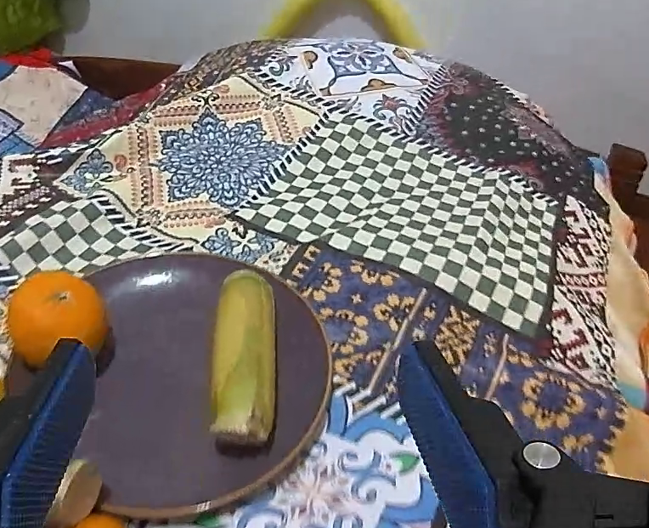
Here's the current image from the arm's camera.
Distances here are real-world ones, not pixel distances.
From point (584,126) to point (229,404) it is 1452 millimeters.
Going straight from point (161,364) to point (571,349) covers 294 millimeters.
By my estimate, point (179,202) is 449 millimeters from the camera.
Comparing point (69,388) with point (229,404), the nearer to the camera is point (69,388).
